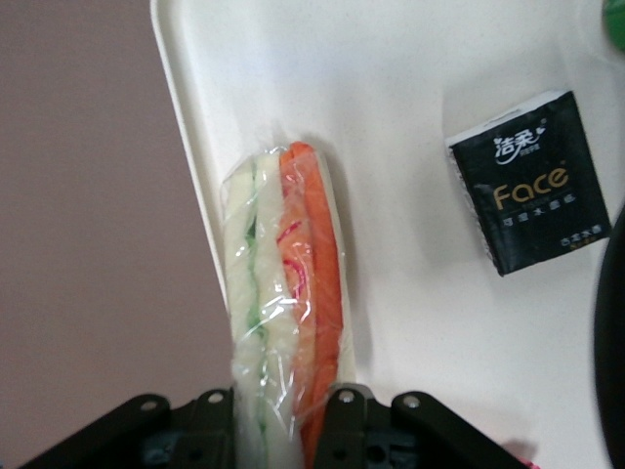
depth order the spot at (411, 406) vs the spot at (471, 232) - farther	The spot at (471, 232).
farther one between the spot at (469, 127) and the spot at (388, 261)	The spot at (388, 261).
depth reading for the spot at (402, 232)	213 mm.
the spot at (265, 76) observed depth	192 mm.
